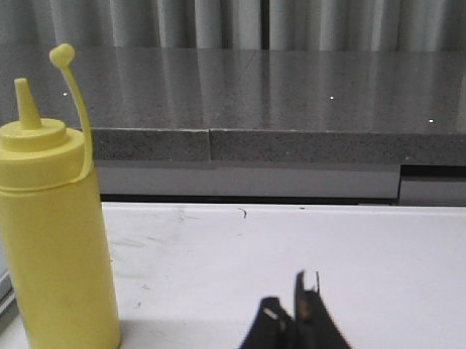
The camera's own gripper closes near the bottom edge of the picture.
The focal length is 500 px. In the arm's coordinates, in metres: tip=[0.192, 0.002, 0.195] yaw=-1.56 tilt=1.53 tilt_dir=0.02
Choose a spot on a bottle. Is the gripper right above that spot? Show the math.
Bottle: pixel (53, 244)
Where the gripper would land: below the picture
Error right in the picture ≈ -0.147 m
Error up in the picture ≈ 0.175 m
Picture right, in the arm's axes = (cos(yaw), sin(yaw)) = (cos(-1.56), sin(-1.56)) = (0.011, -1.000)
Picture up, in the arm's axes = (-sin(yaw), cos(yaw)) = (1.000, 0.011)
Move = error right · picture right + error up · picture up = -0.147 · (0.011, -1.000) + 0.175 · (1.000, 0.011) = (0.173, 0.149) m
New position = tip + move = (0.192, 0.002) + (0.173, 0.149) = (0.365, 0.151) m
Distance to move = √(0.173² + 0.149²) = 0.228 m
Lined up (within 0.02 m)? 0.228 ≥ 0.02, so no
